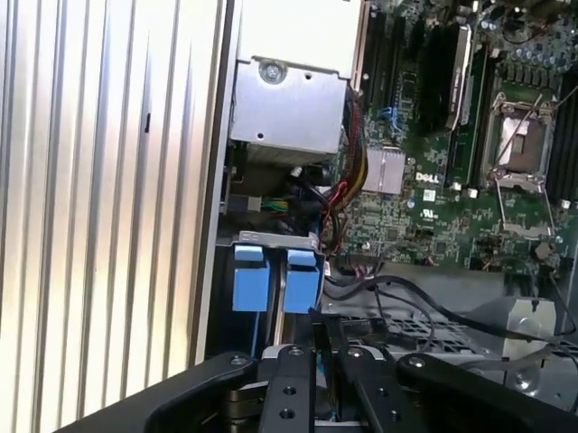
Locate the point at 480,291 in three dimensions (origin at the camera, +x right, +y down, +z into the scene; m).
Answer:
(0.224, 0.082, 0.413)

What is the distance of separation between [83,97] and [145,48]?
7.4cm

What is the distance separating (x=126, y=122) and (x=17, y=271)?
0.560 feet

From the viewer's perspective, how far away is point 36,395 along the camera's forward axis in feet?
1.100

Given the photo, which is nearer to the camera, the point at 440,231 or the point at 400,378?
the point at 400,378

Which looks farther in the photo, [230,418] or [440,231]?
[440,231]

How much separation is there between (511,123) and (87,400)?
0.524 meters

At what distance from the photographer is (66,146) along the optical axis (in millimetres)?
326

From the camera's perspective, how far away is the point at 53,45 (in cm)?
31.6

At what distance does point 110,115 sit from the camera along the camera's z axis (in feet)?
1.091

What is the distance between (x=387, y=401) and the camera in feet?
0.260

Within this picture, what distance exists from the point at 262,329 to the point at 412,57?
0.992 ft

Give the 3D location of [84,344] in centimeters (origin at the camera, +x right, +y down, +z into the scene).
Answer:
(-19.7, 11.9, 34.2)

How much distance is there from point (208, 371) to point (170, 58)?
1.058 ft

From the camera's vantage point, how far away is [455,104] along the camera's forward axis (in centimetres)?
30.0

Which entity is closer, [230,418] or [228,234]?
[230,418]

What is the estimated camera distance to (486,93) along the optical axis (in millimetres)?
371

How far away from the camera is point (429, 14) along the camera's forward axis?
1.173 feet

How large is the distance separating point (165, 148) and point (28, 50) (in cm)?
14.0

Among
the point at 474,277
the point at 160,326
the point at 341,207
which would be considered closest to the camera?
the point at 341,207

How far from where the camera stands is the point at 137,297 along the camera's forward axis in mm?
350

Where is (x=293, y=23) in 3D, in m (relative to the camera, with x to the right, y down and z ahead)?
(0.003, -0.109, 0.196)

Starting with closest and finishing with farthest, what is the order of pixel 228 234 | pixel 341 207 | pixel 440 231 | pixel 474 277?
pixel 228 234 < pixel 341 207 < pixel 440 231 < pixel 474 277
